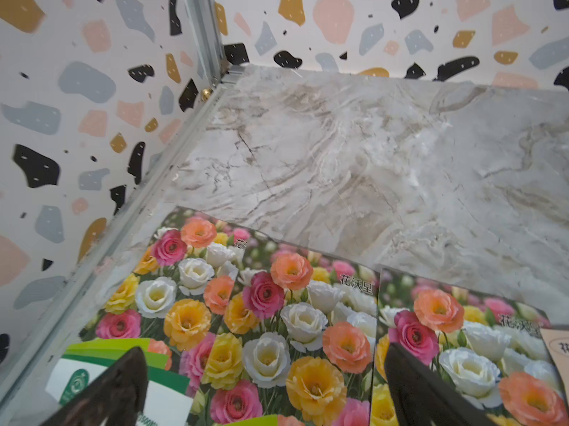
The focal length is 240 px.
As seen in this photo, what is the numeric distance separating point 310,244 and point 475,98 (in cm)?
32.0

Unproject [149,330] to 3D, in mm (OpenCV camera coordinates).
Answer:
(-110, 89, 183)

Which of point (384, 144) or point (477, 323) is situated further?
point (384, 144)

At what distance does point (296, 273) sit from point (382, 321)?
7.4cm

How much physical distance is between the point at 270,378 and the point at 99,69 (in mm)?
346

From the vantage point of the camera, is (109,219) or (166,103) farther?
(166,103)

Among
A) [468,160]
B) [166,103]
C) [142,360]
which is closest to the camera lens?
[142,360]

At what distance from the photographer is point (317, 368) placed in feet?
0.557

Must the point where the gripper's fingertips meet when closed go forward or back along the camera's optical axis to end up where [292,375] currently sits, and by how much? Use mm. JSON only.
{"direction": "forward", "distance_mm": 74}

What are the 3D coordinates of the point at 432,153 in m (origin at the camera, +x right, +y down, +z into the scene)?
(0.170, -0.063, 0.294)

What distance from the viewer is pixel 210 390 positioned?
0.161 meters

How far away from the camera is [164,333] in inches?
7.16

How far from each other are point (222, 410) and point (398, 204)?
0.228 meters

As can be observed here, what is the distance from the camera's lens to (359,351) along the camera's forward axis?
0.175 meters

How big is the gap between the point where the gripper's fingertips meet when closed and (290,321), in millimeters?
99

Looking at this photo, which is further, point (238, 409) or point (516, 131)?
point (516, 131)

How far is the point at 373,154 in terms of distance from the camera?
0.297 m

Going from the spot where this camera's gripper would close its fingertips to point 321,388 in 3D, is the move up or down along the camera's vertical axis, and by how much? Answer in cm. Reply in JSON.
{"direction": "down", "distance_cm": 6.0}

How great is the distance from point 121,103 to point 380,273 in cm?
35.1

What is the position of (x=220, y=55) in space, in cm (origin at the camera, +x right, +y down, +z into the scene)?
(-11.5, -26.1, 42.6)

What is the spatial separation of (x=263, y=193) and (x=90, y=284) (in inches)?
7.57

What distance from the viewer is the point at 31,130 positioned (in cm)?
21.1

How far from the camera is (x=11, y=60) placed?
0.192 m

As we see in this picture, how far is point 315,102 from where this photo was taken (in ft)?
1.184

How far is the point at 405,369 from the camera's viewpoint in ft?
0.268

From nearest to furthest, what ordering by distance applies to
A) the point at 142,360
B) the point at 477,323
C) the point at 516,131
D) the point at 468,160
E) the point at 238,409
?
the point at 142,360, the point at 238,409, the point at 477,323, the point at 468,160, the point at 516,131

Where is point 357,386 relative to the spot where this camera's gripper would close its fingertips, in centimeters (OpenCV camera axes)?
(5.6, 5.6, 6.9)
